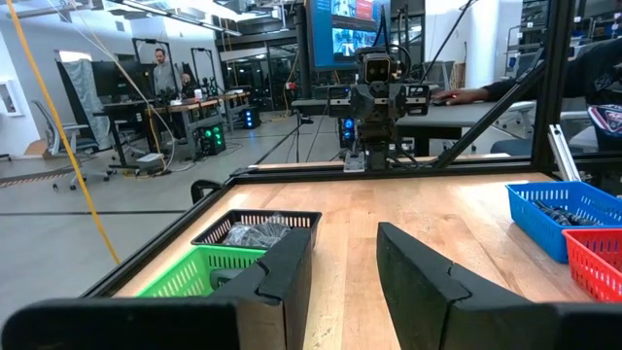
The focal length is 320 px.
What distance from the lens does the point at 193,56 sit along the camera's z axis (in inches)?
182.69

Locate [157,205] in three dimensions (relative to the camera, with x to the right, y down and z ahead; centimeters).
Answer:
(-140.2, 24.5, 282.3)

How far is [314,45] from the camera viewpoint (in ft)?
4.002

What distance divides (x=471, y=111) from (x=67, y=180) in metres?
4.693

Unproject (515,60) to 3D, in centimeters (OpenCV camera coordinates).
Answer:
(288.6, -168.1, 445.5)

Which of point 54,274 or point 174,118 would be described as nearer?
point 54,274

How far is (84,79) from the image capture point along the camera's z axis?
12.343ft

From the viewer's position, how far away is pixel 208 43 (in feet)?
16.017

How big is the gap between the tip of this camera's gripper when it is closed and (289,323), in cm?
4.9

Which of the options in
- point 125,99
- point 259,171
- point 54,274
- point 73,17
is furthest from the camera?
point 73,17

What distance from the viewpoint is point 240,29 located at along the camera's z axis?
4774 millimetres

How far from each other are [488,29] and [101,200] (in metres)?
5.258

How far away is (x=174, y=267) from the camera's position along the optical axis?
13.77 inches

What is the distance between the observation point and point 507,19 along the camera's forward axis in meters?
4.296

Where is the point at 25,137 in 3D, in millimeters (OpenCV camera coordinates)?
(-4005, -568, 4333)

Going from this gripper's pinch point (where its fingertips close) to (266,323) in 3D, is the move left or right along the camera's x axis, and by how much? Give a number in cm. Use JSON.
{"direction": "left", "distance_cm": 1.7}

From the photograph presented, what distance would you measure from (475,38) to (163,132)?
14.807 ft

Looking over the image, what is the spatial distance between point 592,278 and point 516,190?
19.4 cm

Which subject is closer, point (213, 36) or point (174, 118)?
point (174, 118)

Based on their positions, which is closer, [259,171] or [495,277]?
[495,277]

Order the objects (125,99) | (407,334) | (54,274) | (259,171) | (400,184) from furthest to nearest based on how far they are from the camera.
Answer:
(125,99) → (54,274) → (259,171) → (400,184) → (407,334)

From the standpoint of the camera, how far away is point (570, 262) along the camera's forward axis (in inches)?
13.53

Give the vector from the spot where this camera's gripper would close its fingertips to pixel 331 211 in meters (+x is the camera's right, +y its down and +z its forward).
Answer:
(0.024, 0.043, 0.482)

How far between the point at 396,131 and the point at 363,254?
36.9 centimetres

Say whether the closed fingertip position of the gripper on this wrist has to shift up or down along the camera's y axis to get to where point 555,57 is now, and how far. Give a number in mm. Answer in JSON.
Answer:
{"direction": "up", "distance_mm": 254}

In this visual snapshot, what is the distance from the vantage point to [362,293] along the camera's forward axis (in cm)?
36.8

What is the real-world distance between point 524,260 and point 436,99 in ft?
3.812
